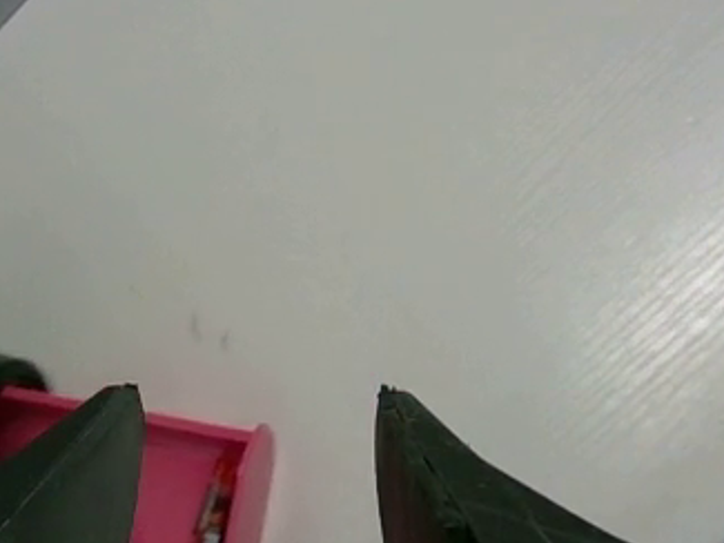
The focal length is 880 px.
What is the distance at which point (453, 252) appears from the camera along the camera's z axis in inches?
15.83

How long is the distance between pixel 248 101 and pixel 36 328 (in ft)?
0.524

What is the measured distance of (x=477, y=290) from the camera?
1.300ft

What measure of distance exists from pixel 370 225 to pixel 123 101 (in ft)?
0.504

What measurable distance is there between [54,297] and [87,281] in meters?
0.020

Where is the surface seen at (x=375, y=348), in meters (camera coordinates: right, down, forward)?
(0.005, 0.035, 0.400)

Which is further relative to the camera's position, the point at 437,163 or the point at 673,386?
the point at 437,163

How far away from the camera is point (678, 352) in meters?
0.373

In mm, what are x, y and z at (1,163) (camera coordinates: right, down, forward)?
(-198, -59, 465)

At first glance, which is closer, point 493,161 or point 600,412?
point 600,412

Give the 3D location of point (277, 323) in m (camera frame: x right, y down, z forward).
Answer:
(-0.041, 0.025, 0.413)

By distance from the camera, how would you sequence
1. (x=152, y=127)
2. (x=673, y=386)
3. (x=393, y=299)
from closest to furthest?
(x=673, y=386) < (x=393, y=299) < (x=152, y=127)

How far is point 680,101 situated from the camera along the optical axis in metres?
0.395

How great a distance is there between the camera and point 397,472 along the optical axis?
0.380 ft

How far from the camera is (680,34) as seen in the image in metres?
0.401

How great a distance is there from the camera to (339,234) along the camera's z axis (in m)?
0.415

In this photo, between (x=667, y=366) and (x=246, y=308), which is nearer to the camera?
(x=667, y=366)

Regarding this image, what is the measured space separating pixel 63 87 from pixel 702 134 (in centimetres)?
32.1

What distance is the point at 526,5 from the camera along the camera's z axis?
420 millimetres

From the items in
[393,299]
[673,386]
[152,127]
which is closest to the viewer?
[673,386]

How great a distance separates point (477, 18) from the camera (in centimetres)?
42.4

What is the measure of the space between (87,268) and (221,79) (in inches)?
4.69

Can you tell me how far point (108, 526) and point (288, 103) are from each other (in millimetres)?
335
